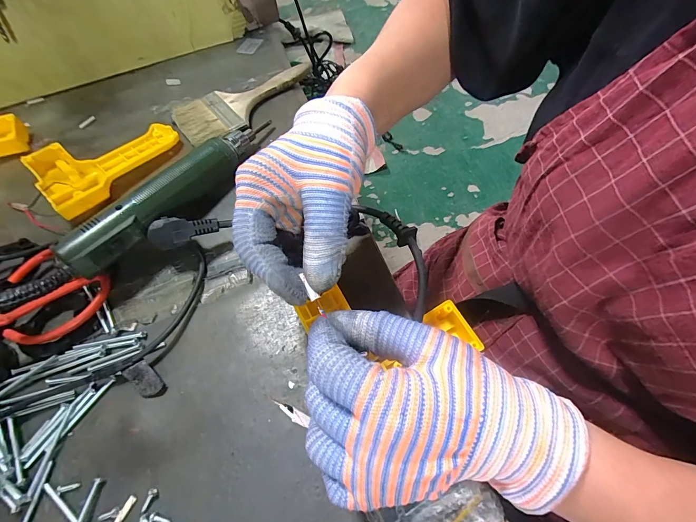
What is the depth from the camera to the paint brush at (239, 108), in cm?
41.8
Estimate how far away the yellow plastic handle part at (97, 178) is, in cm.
38.3
